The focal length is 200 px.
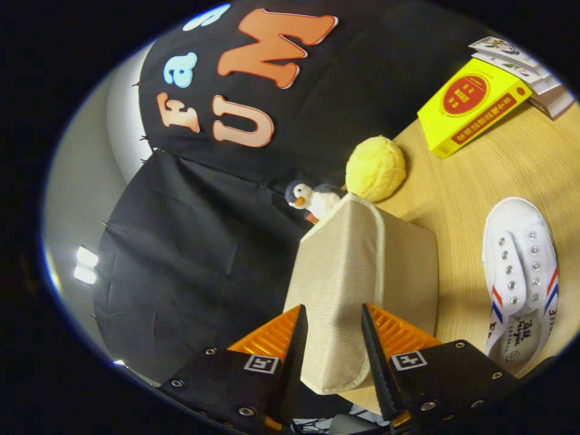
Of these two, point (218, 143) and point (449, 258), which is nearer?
point (449, 258)

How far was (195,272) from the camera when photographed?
2.937 feet

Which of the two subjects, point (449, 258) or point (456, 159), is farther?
point (456, 159)

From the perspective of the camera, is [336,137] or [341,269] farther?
[336,137]

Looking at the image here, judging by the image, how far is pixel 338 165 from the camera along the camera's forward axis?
805mm

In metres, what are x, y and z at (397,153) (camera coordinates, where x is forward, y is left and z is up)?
(0.352, -0.219, 0.160)

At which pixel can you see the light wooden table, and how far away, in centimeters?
(481, 175), 18.2 centimeters

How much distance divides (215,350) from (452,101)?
465 millimetres

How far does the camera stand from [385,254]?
0.191m

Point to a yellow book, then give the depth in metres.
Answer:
[472, 106], 0.153 metres

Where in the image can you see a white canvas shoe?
(520,266)

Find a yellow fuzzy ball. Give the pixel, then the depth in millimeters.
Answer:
[376, 168], 360 millimeters

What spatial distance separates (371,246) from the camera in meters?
0.193

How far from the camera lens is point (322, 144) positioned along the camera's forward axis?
2.370ft

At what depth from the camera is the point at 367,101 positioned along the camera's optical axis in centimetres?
47.1

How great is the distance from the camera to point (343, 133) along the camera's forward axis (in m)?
0.635

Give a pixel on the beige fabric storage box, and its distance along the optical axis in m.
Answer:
[408, 272], 0.193 m

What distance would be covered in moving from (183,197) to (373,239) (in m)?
1.113

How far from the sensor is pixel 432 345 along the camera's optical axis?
2.39 inches

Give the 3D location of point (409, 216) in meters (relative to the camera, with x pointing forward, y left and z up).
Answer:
(0.330, -0.228, 0.004)

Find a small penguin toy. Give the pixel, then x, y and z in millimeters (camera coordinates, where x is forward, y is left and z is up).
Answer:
(313, 199), at (616, -72, 64)

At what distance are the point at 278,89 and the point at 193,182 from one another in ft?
2.638

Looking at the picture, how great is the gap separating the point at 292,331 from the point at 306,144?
0.774 meters
